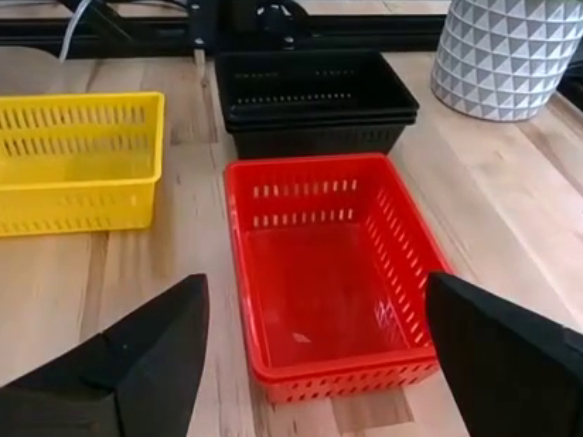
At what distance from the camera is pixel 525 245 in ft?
1.180

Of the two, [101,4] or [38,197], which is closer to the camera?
[38,197]

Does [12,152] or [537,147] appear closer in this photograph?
[12,152]

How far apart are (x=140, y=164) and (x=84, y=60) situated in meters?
0.222

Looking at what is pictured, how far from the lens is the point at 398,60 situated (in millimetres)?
578

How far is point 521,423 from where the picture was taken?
7.3 cm

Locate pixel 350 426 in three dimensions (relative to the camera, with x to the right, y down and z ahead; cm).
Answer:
(3.1, 11.2, 25.1)

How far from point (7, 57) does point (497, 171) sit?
487 millimetres

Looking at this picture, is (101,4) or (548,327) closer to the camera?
(548,327)

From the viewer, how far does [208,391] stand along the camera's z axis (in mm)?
257

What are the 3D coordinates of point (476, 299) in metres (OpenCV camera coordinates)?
(0.035, 0.016, 0.090)

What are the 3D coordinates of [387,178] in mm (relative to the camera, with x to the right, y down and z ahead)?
(65, -27, 316)

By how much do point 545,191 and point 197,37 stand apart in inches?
15.64

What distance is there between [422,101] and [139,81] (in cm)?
31.0

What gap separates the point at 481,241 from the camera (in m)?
0.359

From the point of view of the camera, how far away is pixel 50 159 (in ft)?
1.250

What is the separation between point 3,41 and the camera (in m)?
0.511

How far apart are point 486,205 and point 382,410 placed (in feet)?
0.685

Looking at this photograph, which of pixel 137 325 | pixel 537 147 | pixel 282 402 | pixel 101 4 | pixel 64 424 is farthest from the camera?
pixel 101 4

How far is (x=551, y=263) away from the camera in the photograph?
347mm

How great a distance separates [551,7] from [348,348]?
1.142ft

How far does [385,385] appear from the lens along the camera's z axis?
261mm

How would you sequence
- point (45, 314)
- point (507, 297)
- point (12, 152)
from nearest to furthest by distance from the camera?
1. point (45, 314)
2. point (507, 297)
3. point (12, 152)
